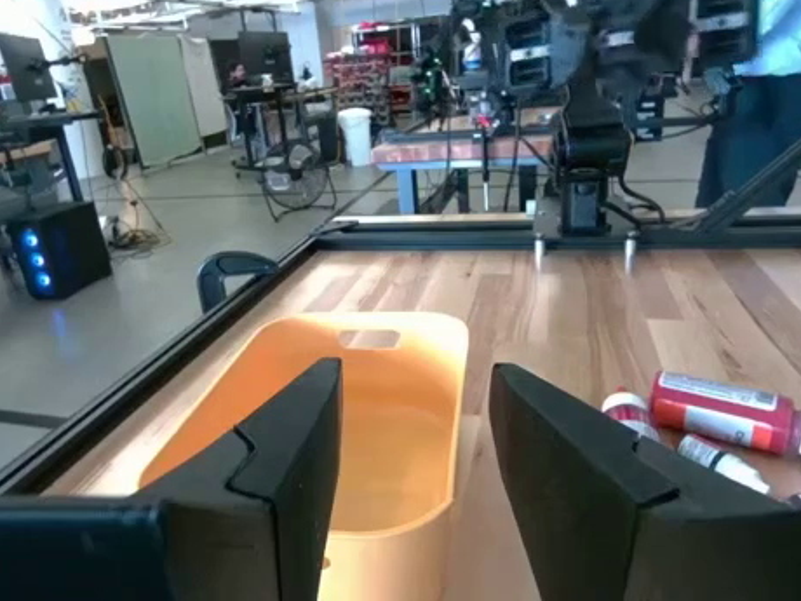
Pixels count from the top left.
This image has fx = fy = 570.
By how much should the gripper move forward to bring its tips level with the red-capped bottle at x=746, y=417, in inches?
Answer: 7.7
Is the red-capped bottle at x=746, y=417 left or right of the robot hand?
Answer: right
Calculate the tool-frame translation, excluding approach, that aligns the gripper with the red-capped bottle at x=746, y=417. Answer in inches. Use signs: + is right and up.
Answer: (8.4, -5.1)
